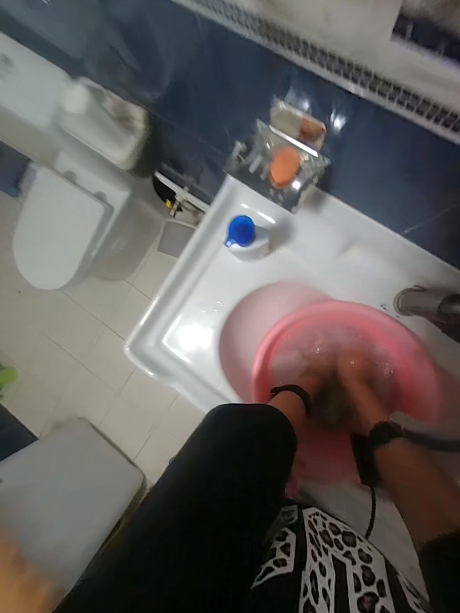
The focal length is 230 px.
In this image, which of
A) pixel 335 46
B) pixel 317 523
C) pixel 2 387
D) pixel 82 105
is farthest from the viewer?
pixel 2 387

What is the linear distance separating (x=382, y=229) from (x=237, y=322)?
0.31 metres

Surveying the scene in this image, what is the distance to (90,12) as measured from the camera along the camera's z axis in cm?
51.6

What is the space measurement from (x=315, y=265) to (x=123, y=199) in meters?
0.83

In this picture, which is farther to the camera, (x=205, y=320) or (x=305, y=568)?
(x=205, y=320)

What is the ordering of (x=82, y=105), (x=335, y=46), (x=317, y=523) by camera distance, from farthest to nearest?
(x=82, y=105) → (x=317, y=523) → (x=335, y=46)

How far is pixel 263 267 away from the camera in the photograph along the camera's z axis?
475mm

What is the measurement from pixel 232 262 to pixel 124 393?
133.9 cm

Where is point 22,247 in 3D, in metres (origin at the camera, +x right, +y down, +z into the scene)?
(-0.854, -0.245, 0.941)

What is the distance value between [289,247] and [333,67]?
0.27 m

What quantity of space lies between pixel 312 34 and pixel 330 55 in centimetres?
2.1

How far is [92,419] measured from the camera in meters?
1.37

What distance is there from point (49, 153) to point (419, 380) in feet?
4.35

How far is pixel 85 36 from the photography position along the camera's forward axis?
0.53 meters

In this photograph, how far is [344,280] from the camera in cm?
45.0

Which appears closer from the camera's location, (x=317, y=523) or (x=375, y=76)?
(x=375, y=76)

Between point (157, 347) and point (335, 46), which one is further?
point (157, 347)

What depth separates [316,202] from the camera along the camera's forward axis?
0.39 m

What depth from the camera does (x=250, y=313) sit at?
498 mm

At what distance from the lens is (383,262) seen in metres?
0.40

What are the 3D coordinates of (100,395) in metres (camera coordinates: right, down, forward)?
(-0.806, 0.552, 1.422)

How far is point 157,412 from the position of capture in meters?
1.42

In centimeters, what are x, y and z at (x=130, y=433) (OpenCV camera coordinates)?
(-59.8, 76.0, 137.0)
